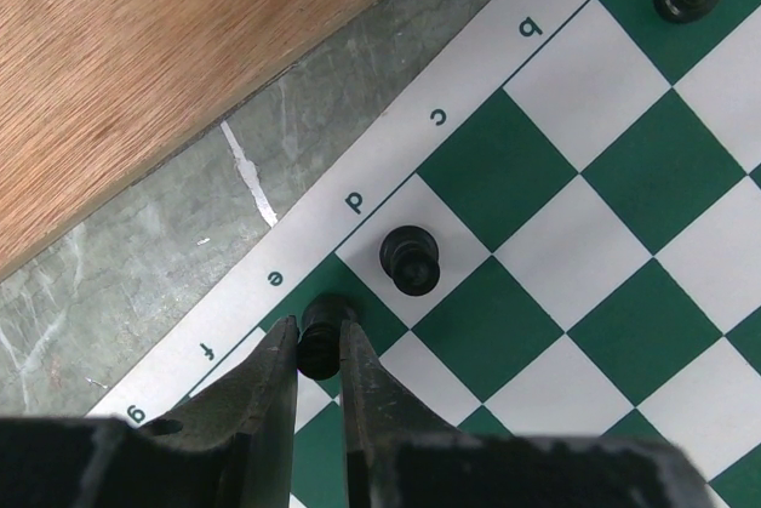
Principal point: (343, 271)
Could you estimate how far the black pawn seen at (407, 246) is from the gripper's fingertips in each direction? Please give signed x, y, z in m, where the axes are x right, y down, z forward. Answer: (0.025, -0.025, 0.005)
